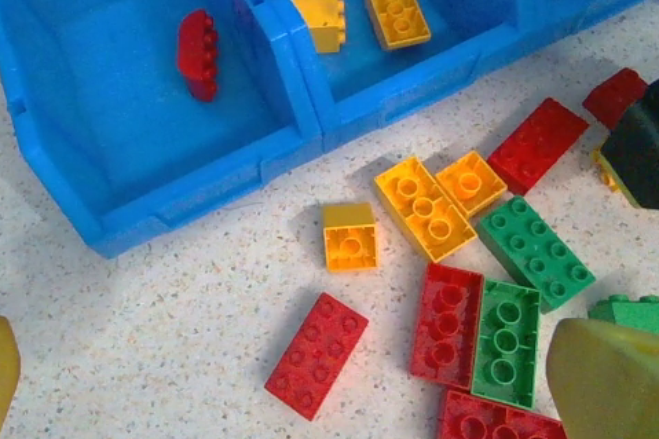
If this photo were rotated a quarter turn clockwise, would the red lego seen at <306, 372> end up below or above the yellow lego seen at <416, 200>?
Above
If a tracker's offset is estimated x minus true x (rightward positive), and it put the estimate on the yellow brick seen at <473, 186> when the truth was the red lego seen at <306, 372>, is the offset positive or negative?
Positive
